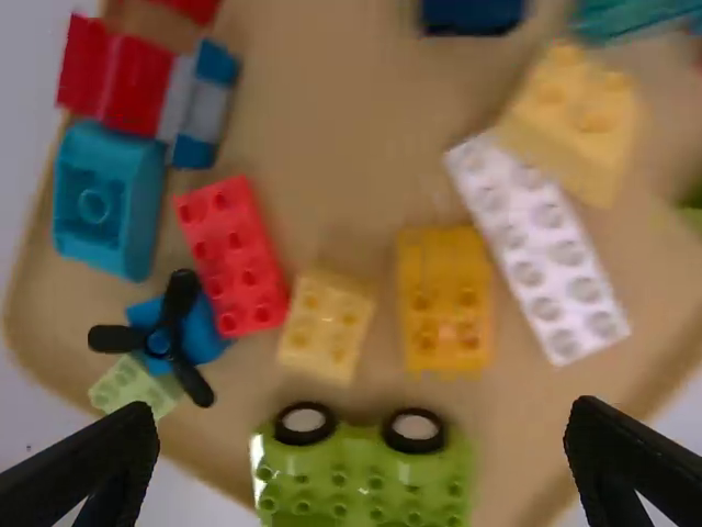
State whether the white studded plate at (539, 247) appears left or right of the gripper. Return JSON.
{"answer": "right"}
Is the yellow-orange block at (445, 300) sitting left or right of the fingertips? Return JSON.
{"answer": "right"}
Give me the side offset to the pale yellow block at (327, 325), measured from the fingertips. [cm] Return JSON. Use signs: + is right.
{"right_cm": -1.3}
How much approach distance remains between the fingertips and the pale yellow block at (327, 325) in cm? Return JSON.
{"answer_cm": 7.0}
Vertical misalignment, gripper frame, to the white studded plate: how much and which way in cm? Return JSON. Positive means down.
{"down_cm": -0.9}
